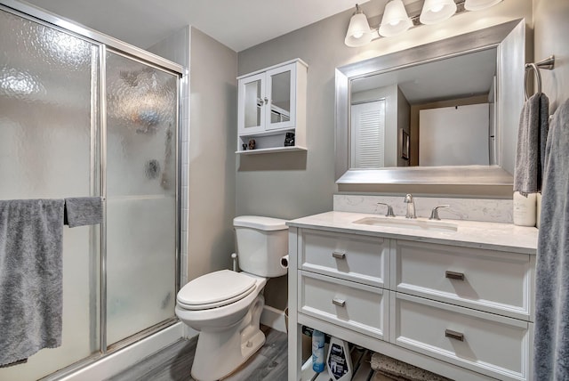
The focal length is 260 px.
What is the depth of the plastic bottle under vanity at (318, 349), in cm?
135.6
